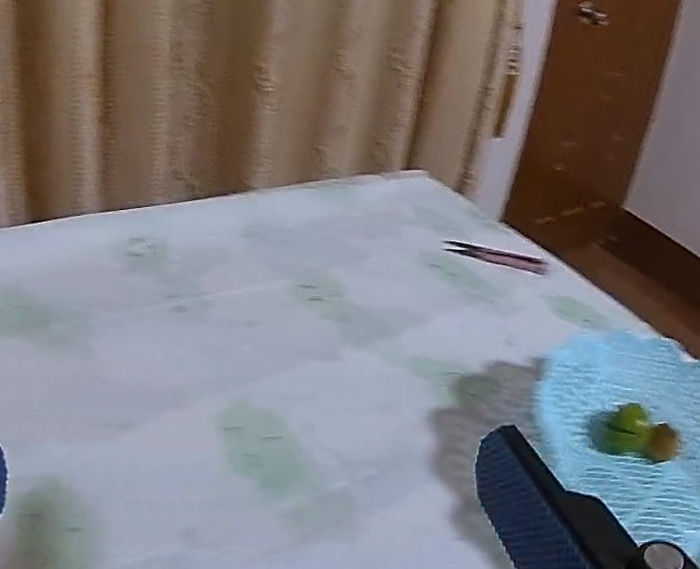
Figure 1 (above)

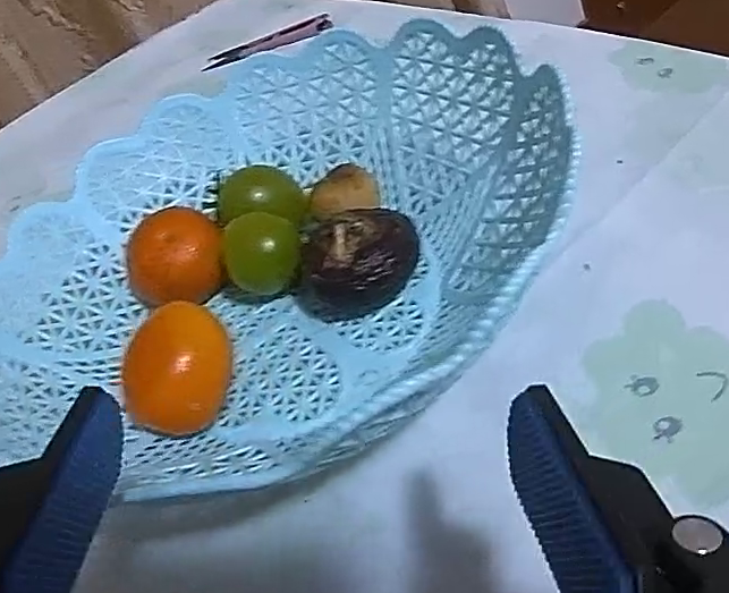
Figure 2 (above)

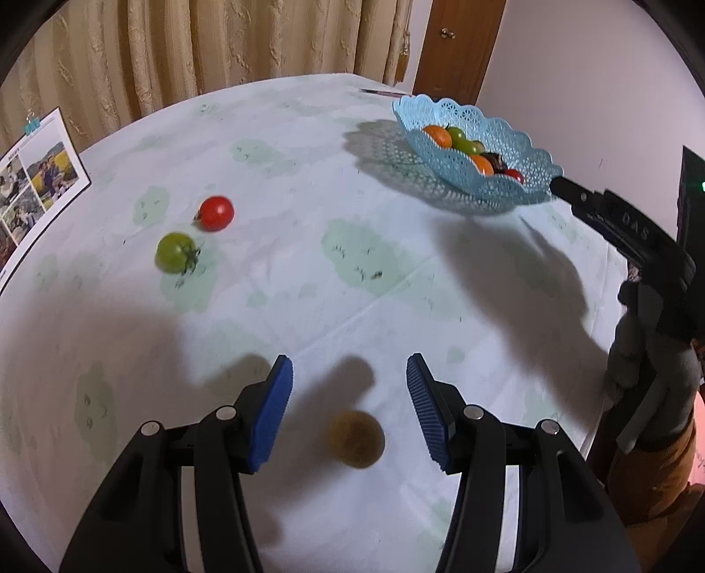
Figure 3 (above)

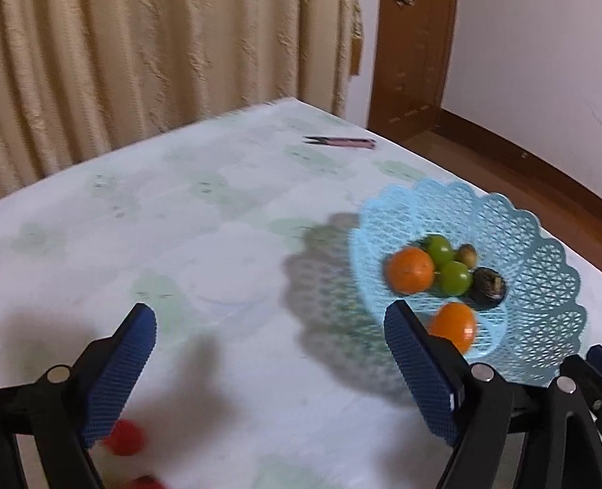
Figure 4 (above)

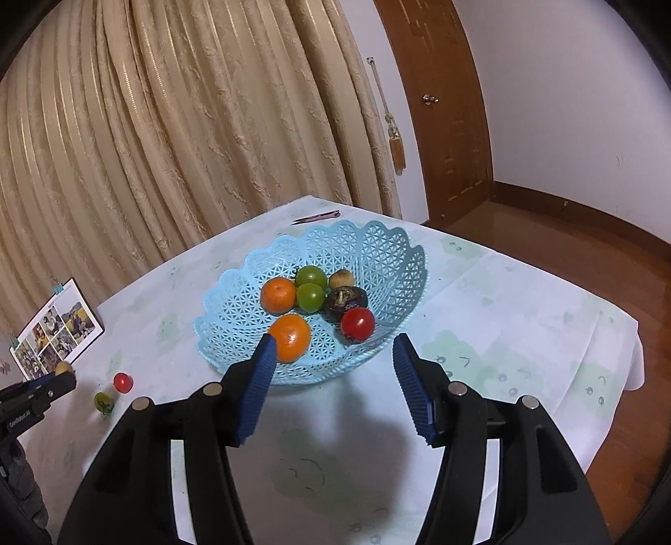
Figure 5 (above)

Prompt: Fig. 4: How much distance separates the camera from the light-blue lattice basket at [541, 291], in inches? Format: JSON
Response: {"answer_in": 9.5}

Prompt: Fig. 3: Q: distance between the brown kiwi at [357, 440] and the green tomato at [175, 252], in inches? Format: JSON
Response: {"answer_in": 6.1}

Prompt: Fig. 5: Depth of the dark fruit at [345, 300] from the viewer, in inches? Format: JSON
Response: {"answer_in": 8.9}

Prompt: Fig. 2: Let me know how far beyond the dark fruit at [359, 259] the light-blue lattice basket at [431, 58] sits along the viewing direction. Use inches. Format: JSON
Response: {"answer_in": 1.4}

